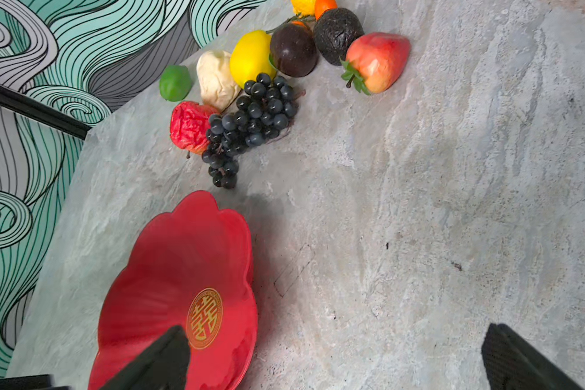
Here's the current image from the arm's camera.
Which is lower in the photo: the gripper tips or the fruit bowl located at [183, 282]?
The gripper tips.

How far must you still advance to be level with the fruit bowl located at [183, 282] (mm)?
About 208 millimeters.

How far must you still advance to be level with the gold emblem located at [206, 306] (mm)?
About 181 millimeters.

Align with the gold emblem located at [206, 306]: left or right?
Left.

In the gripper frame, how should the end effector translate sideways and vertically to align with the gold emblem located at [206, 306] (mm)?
Left: 147 millimeters / down: 197 millimeters.

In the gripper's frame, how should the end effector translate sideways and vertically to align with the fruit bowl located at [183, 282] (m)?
Left: 0.185 meters / down: 0.190 meters.

